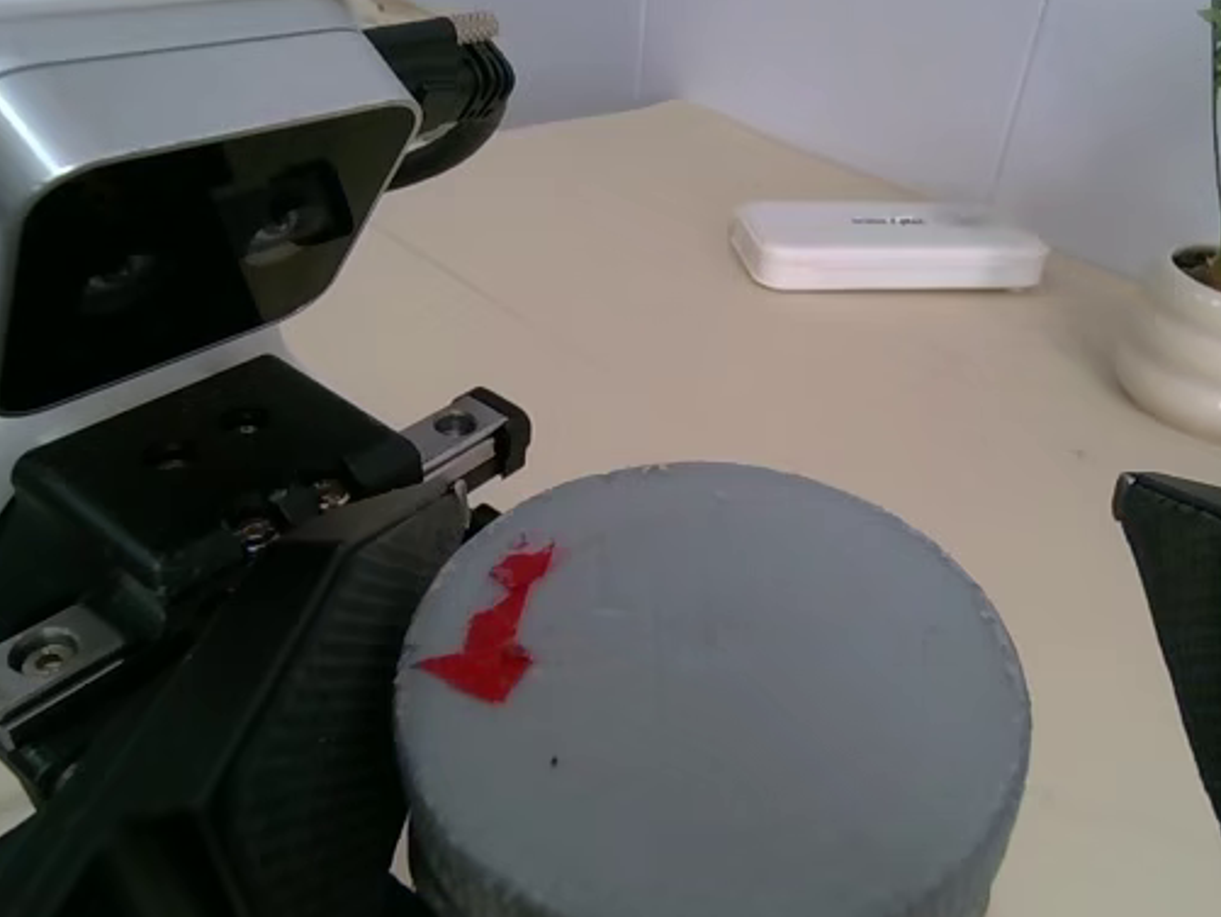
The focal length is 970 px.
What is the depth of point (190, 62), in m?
0.09
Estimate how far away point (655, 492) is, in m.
0.09
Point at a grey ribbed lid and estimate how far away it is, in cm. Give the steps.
Position in the image: (735, 803)
Edge pixels: (400, 746), (1027, 746)
Span in the image = 1027 - 400 = 627 px
True span ≈ 4.4 cm
Depth = focal length × true span / span in the image = 970 × 4.4 / 627 = 6.8 cm
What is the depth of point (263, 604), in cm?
6.9
